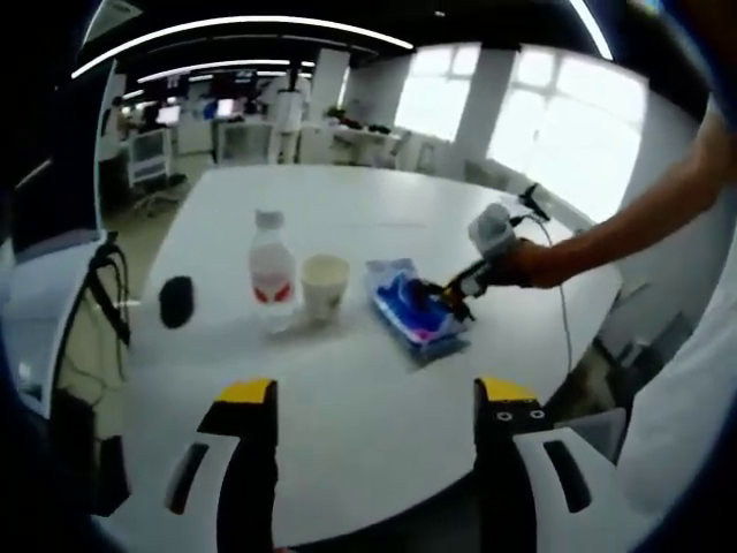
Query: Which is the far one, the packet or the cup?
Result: The packet is farther.
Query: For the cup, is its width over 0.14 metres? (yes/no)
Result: No.
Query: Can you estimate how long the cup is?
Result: 0.096 metres.
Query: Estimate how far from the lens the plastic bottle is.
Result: The camera is 0.253 metres from the plastic bottle.
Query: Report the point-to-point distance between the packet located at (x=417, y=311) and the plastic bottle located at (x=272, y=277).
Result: That's roughly 0.226 metres.
